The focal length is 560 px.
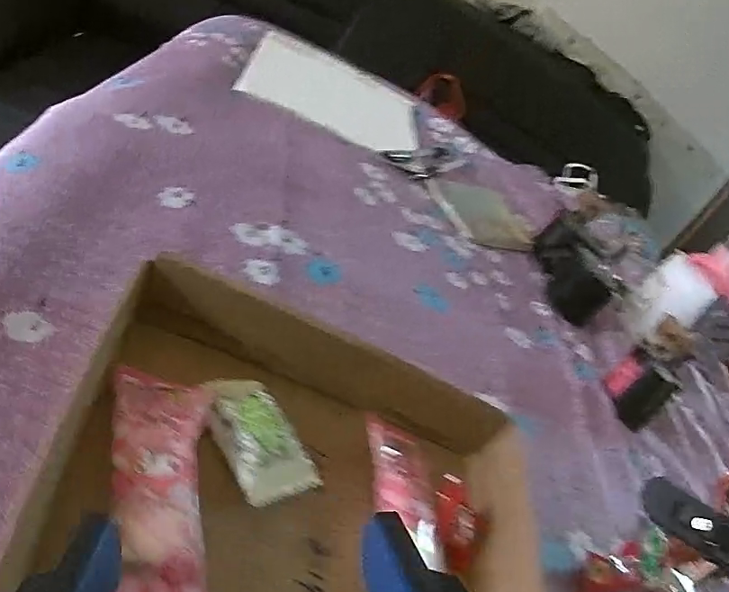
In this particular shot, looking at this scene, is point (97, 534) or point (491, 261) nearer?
point (97, 534)

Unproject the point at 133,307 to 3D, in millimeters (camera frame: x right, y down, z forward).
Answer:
(-97, 3, 222)

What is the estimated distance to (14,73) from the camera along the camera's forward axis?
960 millimetres

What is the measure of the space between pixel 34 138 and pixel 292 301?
0.601 feet

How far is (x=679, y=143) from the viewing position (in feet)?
5.656

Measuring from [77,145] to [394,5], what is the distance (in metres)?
1.298

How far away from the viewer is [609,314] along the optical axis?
0.581 m

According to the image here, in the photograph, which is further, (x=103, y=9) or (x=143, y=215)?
(x=103, y=9)

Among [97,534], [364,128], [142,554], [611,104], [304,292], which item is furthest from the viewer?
[611,104]

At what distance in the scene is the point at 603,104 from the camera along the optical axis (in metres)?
1.540

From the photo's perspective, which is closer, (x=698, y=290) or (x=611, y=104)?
(x=698, y=290)

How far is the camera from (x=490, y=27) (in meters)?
1.416

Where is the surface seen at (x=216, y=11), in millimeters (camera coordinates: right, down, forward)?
(-341, -760, 1287)

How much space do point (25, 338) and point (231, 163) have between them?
20.9 centimetres

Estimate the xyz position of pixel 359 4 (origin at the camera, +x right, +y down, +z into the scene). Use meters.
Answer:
(0.026, -0.781, 1.345)

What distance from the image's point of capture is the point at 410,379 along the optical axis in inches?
10.44

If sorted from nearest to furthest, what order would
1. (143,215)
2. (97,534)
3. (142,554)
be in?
(97,534)
(142,554)
(143,215)

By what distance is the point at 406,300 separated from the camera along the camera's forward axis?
369 mm

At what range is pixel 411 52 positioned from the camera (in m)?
1.410

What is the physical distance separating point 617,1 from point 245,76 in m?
1.556

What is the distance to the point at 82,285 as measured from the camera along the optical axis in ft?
0.765

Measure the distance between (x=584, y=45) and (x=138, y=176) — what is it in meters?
1.697

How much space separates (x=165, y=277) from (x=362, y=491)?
0.130 meters
